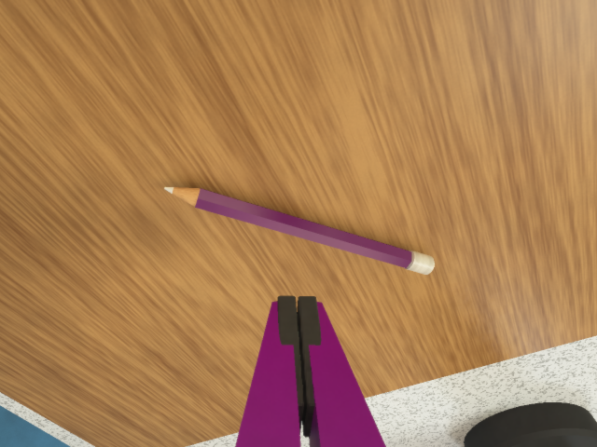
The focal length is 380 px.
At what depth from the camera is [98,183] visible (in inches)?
5.83

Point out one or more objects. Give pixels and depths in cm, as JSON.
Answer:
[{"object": "pencil", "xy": [303, 229], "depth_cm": 16.0}]

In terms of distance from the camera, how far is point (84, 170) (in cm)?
14.4

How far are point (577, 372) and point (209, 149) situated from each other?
268 mm

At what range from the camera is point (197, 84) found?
0.424 feet

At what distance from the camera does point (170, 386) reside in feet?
0.778

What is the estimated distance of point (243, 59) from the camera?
0.414ft

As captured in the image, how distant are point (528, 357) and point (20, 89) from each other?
11.52 inches

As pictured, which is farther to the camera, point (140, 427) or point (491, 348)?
point (140, 427)

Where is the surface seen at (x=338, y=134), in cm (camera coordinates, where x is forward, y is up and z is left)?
(14.5, 3.4, -1.5)

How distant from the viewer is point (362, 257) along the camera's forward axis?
0.183 m

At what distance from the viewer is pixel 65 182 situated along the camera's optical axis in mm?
146

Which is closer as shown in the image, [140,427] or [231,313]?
[231,313]

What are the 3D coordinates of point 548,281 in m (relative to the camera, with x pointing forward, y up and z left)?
(0.203, -0.029, -0.125)

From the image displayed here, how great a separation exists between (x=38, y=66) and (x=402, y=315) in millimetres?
198

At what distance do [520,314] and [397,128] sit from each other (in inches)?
5.43

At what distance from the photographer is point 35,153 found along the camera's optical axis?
0.452ft
